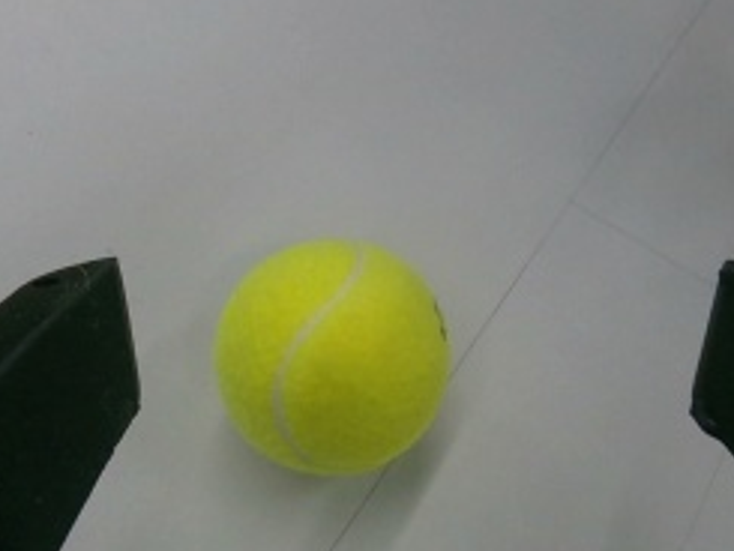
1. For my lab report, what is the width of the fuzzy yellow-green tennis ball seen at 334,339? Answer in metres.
Looks like 0.061 m.
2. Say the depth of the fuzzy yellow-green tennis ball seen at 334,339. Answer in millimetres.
Roughly 157 mm from the viewpoint.
